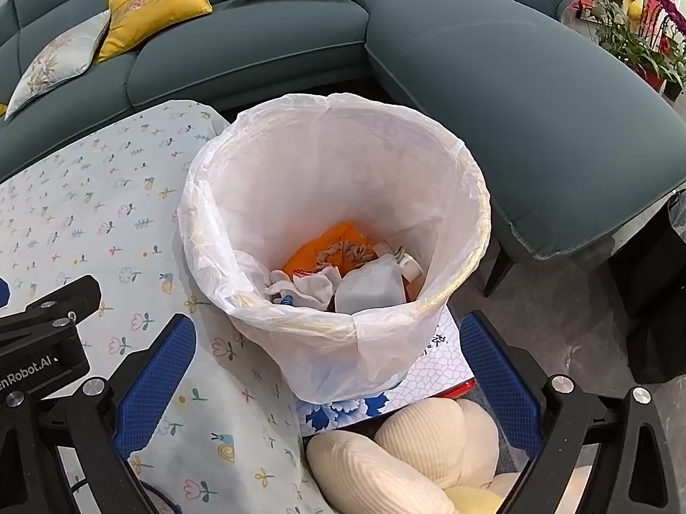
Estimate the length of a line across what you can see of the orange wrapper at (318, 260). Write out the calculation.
True size ≈ 10.6 cm
Edges: (290, 276), (365, 236)
Size in the image = √((365 − 290)² + (276 − 236)²) = 85 px
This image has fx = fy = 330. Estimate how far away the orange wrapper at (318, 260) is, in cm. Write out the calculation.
Distance from the camera = focal length × true size / size in the image = 330 × 10.6 / 85 = 41.2 cm
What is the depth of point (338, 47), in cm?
80.1
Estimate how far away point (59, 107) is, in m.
0.68
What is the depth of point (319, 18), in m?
0.76
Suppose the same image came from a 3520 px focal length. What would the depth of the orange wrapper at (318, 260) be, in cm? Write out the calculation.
Distance from the camera = focal length × true size / size in the image = 3520 × 10.6 / 85 = 439.0 cm
